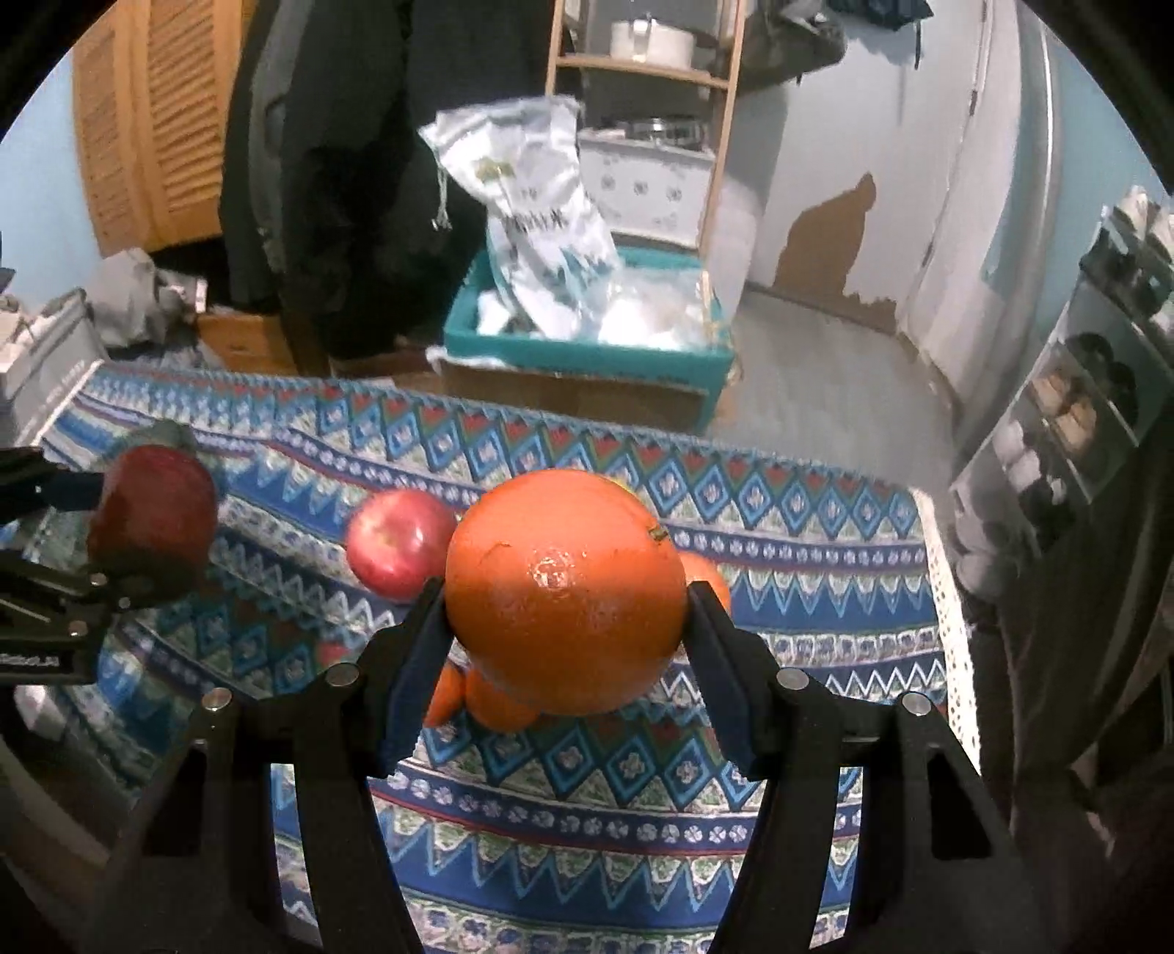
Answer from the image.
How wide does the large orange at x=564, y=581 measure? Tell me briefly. The large orange at x=564, y=581 is approximately 6.3 cm in width.
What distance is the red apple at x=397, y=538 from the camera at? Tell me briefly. Looking through the camera, the red apple at x=397, y=538 is about 24.6 cm away.
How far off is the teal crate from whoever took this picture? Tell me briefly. The teal crate is at a depth of 51.2 cm.
